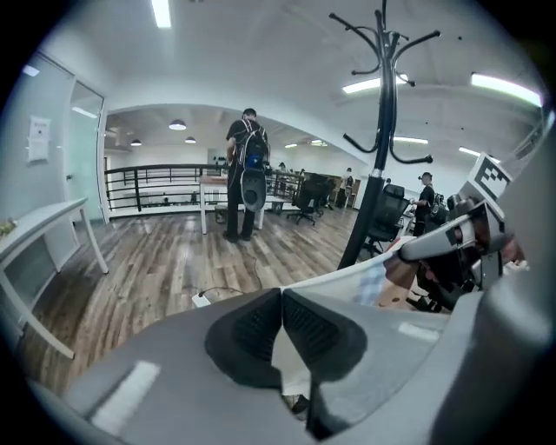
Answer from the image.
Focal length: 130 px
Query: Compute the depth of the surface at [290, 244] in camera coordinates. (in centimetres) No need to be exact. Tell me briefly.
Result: The depth of the surface at [290, 244] is 183 cm.
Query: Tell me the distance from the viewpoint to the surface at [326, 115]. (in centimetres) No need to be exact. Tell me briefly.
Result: The surface at [326, 115] has a depth from the camera of 281 cm.
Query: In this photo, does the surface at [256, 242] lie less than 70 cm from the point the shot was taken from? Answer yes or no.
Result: No
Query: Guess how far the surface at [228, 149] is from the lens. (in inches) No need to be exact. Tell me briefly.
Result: From where the picture was taken, the surface at [228, 149] is about 50 in away.
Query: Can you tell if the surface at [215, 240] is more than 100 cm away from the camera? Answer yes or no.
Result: Yes
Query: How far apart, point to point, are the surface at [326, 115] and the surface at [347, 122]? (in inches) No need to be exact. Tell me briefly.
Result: Measured in 3D, the distance from the surface at [326, 115] to the surface at [347, 122] is 38 in.
